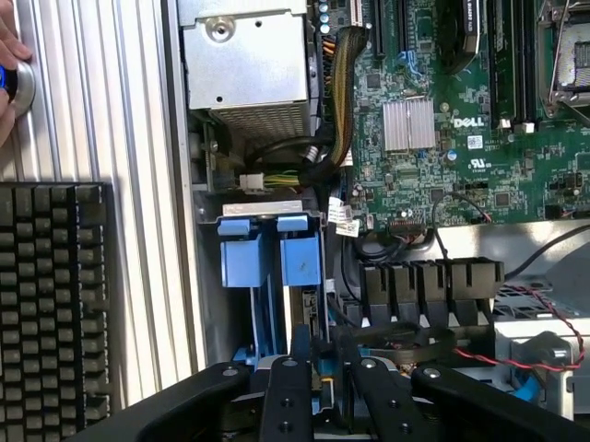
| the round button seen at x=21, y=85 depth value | 35 centimetres |
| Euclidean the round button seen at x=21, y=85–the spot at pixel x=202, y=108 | 28 centimetres |
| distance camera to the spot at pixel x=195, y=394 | 9 centimetres |
